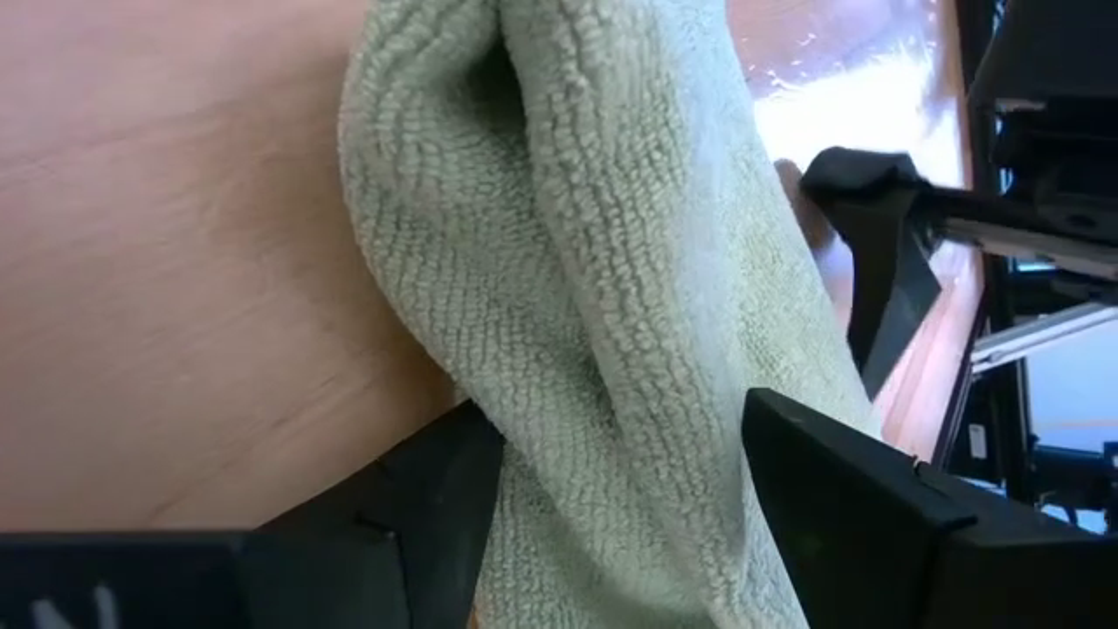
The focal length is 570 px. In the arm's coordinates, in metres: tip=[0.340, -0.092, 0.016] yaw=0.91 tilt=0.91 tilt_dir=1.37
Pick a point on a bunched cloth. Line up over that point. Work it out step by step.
Bunched cloth: at (594, 332)
Going straight down, the gripper lands at: (615, 417)
Error right in the picture ≈ -0.020 m
Error up in the picture ≈ 0.017 m
Picture right, in the arm's axes = (cos(yaw), sin(yaw)) = (cos(0.91), sin(0.91)) = (0.614, 0.790)
Picture up, in the arm's axes = (-sin(yaw), cos(yaw)) = (-0.790, 0.614)
Move = error right · picture right + error up · picture up = -0.020 · (0.614, 0.790) + 0.017 · (-0.790, 0.614) = (-0.026, -0.005) m
New position = tip + move = (0.340, -0.092) + (-0.026, -0.005) = (0.314, -0.097) m
Distance to move = √((-0.026)² + (-0.005)²) = 0.026 m
Lined up before moving (within 0.02 m)? 0.026 ≥ 0.02, so no
